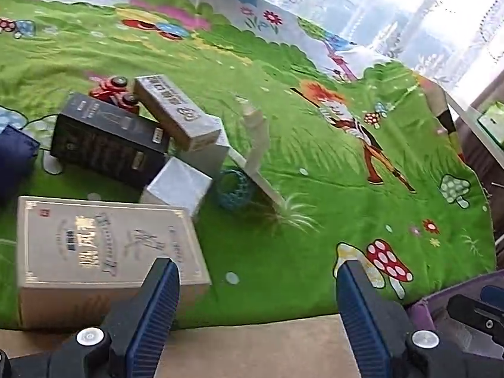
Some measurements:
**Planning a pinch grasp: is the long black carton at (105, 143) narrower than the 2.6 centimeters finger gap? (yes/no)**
no

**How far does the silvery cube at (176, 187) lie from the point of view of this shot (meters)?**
0.233

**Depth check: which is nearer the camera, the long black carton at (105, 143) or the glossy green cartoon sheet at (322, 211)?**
long black carton

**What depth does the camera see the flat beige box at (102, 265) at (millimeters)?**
155

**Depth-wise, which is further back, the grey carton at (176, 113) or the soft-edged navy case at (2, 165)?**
grey carton

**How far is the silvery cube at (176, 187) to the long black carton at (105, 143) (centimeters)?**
6.1

